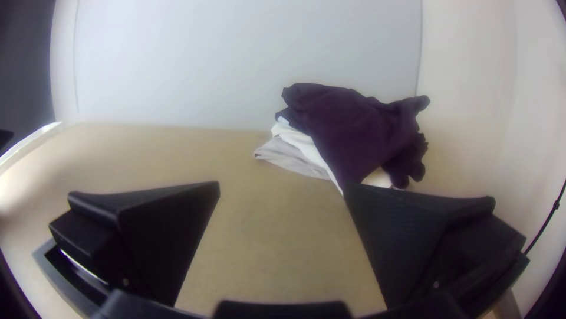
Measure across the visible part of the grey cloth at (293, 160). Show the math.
Physical span ≈ 4.4 cm
Edges: (290, 170), (298, 148)
Apparent span = √((298 − 290)² + (170 − 148)²) = 23 px
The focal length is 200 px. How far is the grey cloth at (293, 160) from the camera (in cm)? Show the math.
Depth = focal length × physical span ÷ apparent span = 200 × 4.4 ÷ 23 = 38.3 cm
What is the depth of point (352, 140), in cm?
27.0
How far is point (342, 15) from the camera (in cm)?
60.8
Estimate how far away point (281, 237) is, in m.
0.230
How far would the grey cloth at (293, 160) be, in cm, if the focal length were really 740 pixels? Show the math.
Depth = focal length × physical span ÷ apparent span = 740 × 4.4 ÷ 23 = 141.6 cm
